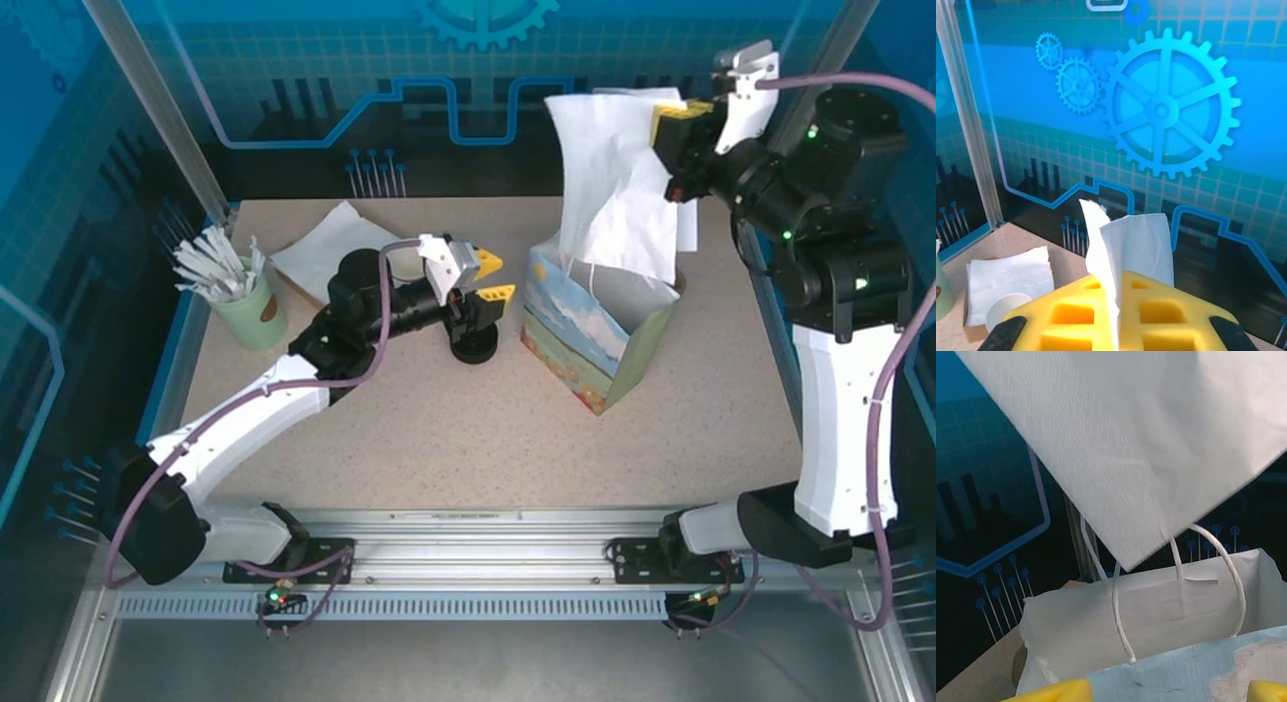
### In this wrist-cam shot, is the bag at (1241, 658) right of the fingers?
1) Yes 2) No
1

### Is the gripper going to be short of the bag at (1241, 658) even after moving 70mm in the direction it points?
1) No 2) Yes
2

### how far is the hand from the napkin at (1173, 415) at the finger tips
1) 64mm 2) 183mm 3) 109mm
3

